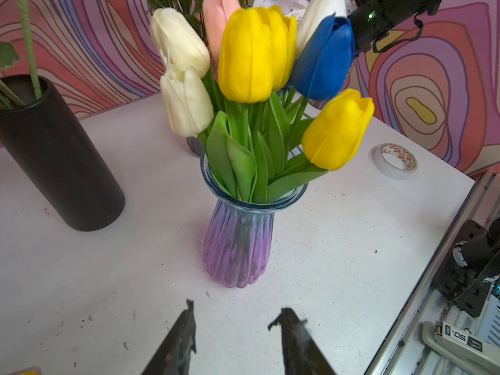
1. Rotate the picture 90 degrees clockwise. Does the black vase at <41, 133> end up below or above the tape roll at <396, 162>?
above
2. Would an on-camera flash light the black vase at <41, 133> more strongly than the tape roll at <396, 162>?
yes
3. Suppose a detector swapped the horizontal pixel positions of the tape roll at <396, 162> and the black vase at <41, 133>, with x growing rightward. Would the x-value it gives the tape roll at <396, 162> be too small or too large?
too small
